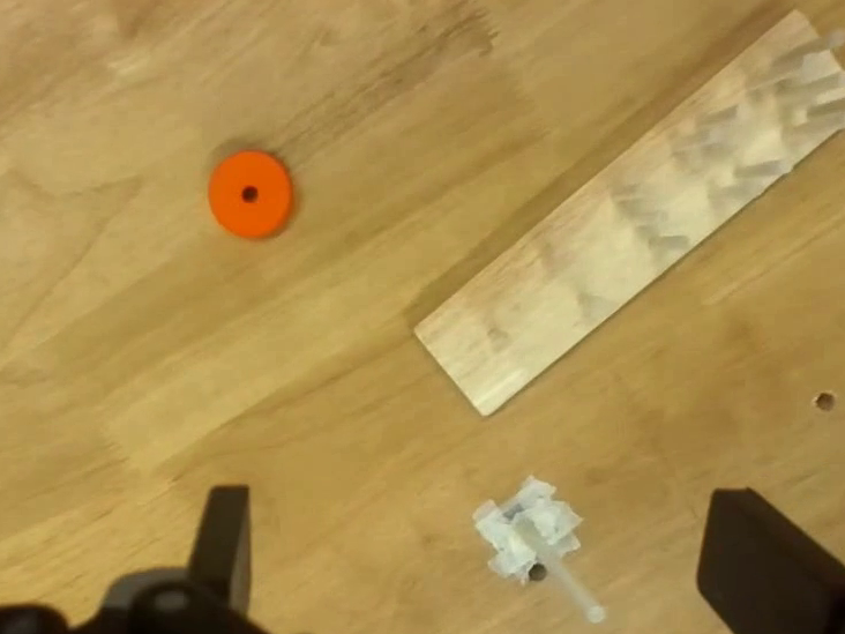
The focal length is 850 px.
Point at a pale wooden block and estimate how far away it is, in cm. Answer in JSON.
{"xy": [596, 247], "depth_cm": 37.9}
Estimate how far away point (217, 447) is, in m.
0.399
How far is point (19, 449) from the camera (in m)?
0.396
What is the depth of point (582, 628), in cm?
42.1
